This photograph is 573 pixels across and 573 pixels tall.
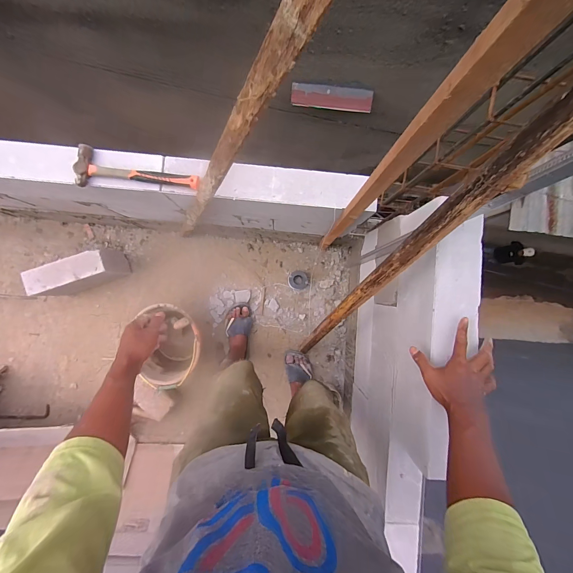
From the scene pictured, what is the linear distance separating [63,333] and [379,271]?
4.820ft

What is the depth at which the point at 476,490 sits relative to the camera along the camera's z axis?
1.479 feet

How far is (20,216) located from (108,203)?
67.9 centimetres

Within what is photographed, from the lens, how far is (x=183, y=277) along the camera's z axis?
4.698 feet

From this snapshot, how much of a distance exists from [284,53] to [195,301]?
4.165ft

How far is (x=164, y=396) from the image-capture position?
4.293 feet

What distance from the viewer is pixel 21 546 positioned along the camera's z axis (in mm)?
274

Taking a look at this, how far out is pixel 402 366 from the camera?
781mm

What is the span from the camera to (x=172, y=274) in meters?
1.429

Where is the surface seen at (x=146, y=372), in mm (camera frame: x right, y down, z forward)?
(-563, 346, 1190)

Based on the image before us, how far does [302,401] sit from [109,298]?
1076 mm

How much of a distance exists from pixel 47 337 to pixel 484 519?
1.701 metres

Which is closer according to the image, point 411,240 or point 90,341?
point 411,240

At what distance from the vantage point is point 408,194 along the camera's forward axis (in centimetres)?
85.2

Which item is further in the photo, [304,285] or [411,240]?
[304,285]

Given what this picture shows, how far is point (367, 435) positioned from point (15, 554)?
3.177 feet

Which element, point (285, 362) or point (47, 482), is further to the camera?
point (285, 362)

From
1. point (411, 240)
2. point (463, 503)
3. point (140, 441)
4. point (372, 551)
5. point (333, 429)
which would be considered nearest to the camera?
point (372, 551)

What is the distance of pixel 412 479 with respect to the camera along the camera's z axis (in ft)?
2.778

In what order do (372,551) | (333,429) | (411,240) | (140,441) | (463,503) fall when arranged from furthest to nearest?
1. (140,441)
2. (333,429)
3. (411,240)
4. (463,503)
5. (372,551)

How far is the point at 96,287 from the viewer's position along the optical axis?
4.592ft

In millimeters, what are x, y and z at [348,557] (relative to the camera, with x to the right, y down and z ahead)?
(66, 287, 315)

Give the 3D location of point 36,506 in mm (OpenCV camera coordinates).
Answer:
(-273, 240, 324)
